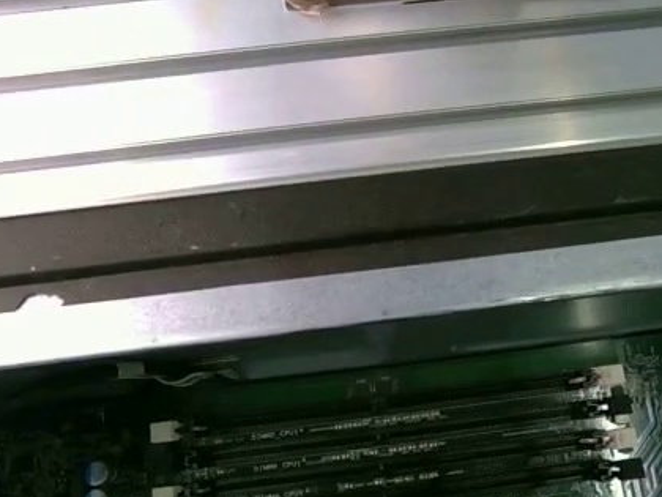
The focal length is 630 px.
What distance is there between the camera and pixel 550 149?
262mm

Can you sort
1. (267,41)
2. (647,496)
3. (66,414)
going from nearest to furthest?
1. (647,496)
2. (66,414)
3. (267,41)

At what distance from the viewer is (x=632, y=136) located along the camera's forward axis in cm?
26.0

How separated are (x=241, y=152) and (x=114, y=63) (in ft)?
0.234

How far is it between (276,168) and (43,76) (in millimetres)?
112

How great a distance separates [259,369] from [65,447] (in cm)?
7.4

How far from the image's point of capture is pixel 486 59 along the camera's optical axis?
0.276 meters

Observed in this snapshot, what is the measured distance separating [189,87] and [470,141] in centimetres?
12.3

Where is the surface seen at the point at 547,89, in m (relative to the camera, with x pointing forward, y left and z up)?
(0.269, -0.095, 0.070)

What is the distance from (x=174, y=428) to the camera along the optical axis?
205 millimetres

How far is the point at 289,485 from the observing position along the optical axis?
0.212 metres

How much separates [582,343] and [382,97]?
0.438ft

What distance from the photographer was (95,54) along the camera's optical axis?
288 millimetres

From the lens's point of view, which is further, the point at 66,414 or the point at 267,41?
the point at 267,41

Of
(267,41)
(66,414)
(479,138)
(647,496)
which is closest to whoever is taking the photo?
(647,496)

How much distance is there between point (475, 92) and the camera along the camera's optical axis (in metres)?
0.272

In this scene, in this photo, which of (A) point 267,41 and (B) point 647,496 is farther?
(A) point 267,41

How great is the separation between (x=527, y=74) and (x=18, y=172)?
22.1 centimetres

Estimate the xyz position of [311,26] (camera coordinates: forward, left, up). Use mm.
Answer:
(286, 8, 99)

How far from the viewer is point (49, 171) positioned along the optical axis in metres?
0.275

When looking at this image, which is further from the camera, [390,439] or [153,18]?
[153,18]

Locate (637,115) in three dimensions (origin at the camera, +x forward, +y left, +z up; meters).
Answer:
(0.262, -0.133, 0.058)

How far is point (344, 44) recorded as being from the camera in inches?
11.12
